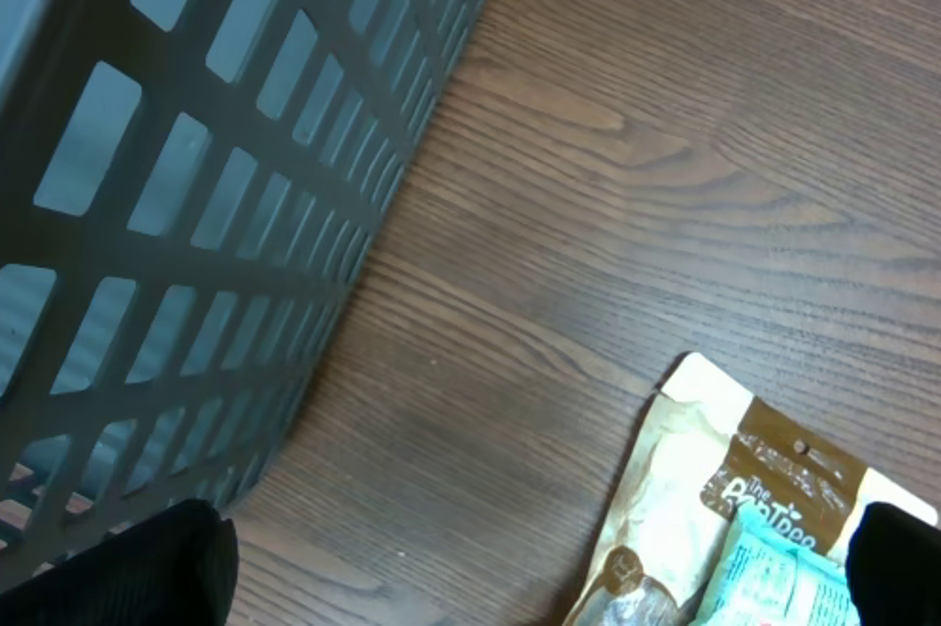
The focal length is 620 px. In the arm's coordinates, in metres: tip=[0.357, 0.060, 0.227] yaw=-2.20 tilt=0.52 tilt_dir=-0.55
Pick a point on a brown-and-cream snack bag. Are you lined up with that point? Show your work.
Brown-and-cream snack bag: pixel (726, 455)
Where the gripper would land: (538, 412)
Error right in the image ~ 0.095 m
Error up in the image ~ -0.019 m
Image right, in the arm's axes = (cos(yaw), sin(yaw)) = (cos(-2.20), sin(-2.20)) = (-0.589, -0.808)
Image up, in the arm's axes = (-sin(yaw), cos(yaw)) = (0.808, -0.589)
Move = error right * image right + error up * image up = 0.095 * (-0.589, -0.808) + (-0.019) * (0.808, -0.589) = (-0.071, -0.066) m
Goal = tip + move = (0.357, 0.060) + (-0.071, -0.066) = (0.286, -0.006) m
Length of the move = sqrt((-0.071)**2 + (-0.066)**2) = 0.097 m
Lined up (within 0.02 m)? 0.097 >= 0.02, so no
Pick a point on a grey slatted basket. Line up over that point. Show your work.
Grey slatted basket: pixel (59, 449)
Where the gripper would land: (538, 412)
Error right in the image ~ -0.108 m
Error up in the image ~ 0.007 m, after correcting for the viewing angle (in raw pixels, the point is below the landing spot)
Image right, in the arm's axes = (cos(yaw), sin(yaw)) = (cos(-2.20), sin(-2.20)) = (-0.589, -0.808)
Image up, in the arm's axes = (-sin(yaw), cos(yaw)) = (0.808, -0.589)
Move = error right * image right + error up * image up = -0.108 * (-0.589, -0.808) + 0.007 * (0.808, -0.589) = (0.069, 0.083) m
Goal = tip + move = (0.357, 0.060) + (0.069, 0.083) = (0.426, 0.143) m
Length of the move = sqrt(0.069**2 + 0.083**2) = 0.108 m
Lined up to begin with (within 0.02 m)? 0.108 >= 0.02, so no
